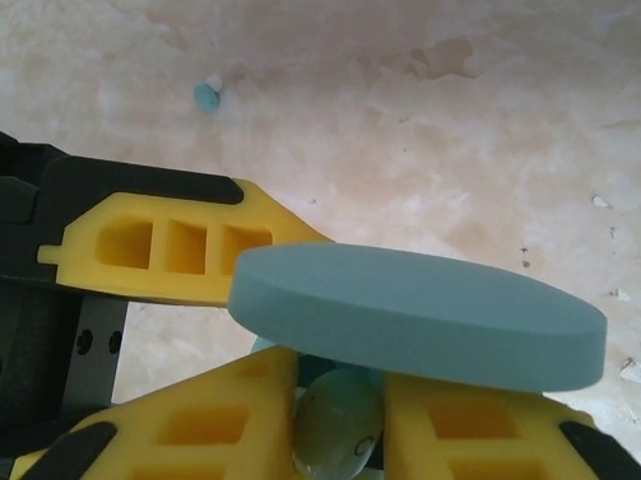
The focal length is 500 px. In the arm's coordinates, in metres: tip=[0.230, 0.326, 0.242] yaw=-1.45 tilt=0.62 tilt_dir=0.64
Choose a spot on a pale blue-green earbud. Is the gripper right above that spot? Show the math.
Pale blue-green earbud: at (334, 438)
Where the gripper would land: (340, 369)
Offset right in the image ≈ 0.002 m
Offset up in the image ≈ -0.008 m
Image right, in the arm's axes = (cos(yaw), sin(yaw)) = (cos(-1.45), sin(-1.45)) = (0.121, -0.993)
Image up, in the arm's axes = (-sin(yaw), cos(yaw)) = (0.993, 0.121)
Move = offset right × image right + offset up × image up = 0.002 × (0.121, -0.993) + (-0.008) × (0.993, 0.121) = (-0.008, -0.003) m
Goal = tip + move = (0.230, 0.326) + (-0.008, -0.003) = (0.222, 0.323) m
Length of the move = √((-0.008)² + (-0.003)²) = 0.009 m
Lined up (within 0.02 m)? 0.009 < 0.02, so yes
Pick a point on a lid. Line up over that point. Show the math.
Lid: at (413, 315)
Where the gripper would land: (340, 369)
Offset right in the image ≈ 0.019 m
Offset up in the image ≈ 0.016 m
Image right, in the arm's axes = (cos(yaw), sin(yaw)) = (cos(-1.45), sin(-1.45)) = (0.121, -0.993)
Image up, in the arm's axes = (-sin(yaw), cos(yaw)) = (0.993, 0.121)
Move = offset right × image right + offset up × image up = 0.019 × (0.121, -0.993) + 0.016 × (0.993, 0.121) = (0.018, -0.017) m
Goal = tip + move = (0.230, 0.326) + (0.018, -0.017) = (0.248, 0.309) m
Length of the move = √(0.018² + (-0.017)²) = 0.025 m
Lined up before moving (within 0.02 m)? 0.025 ≥ 0.02, so no
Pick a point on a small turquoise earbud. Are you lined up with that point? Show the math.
Small turquoise earbud: at (208, 96)
Where the gripper would land: (340, 369)
Offset right in the image ≈ -0.176 m
Offset up in the image ≈ 0.118 m
Image right, in the arm's axes = (cos(yaw), sin(yaw)) = (cos(-1.45), sin(-1.45)) = (0.121, -0.993)
Image up, in the arm's axes = (-sin(yaw), cos(yaw)) = (0.993, 0.121)
Move = offset right × image right + offset up × image up = -0.176 × (0.121, -0.993) + 0.118 × (0.993, 0.121) = (0.096, 0.189) m
Goal = tip + move = (0.230, 0.326) + (0.096, 0.189) = (0.326, 0.515) m
Length of the move = √(0.096² + 0.189²) = 0.212 m
Lined up (within 0.02 m)? 0.212 ≥ 0.02, so no
